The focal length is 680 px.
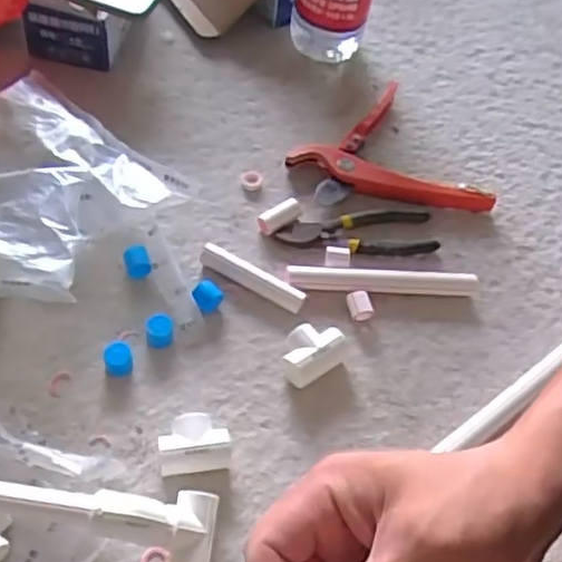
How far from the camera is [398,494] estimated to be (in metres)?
0.280

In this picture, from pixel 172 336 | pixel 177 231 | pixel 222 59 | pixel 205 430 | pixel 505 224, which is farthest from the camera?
pixel 222 59

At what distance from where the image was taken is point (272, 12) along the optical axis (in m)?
0.821

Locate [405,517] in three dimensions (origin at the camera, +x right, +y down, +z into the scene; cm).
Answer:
(4.8, 9.3, 27.0)

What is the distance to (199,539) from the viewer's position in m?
0.473

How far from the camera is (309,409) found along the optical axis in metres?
0.573

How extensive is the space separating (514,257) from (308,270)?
0.222m

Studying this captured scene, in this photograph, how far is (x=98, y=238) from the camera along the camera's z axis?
610mm

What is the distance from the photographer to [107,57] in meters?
0.757

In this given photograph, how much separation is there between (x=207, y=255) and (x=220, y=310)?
5.3cm

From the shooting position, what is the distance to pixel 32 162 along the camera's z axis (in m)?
0.625

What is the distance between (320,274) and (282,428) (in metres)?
0.148

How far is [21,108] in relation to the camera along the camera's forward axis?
64.3cm

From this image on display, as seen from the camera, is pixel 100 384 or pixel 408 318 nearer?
pixel 100 384

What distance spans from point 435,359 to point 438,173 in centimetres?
22.8

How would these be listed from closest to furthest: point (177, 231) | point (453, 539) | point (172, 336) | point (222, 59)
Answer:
point (453, 539) → point (172, 336) → point (177, 231) → point (222, 59)

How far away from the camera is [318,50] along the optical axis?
82.3 centimetres

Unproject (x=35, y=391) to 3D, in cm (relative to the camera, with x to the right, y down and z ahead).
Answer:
(-19.9, 9.0, 54.7)

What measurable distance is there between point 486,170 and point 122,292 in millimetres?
418

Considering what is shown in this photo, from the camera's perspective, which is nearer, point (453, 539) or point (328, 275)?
point (453, 539)

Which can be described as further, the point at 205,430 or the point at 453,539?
the point at 205,430

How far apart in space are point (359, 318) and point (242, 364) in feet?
0.378

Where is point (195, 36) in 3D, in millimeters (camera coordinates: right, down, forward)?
(-101, -289, 804)
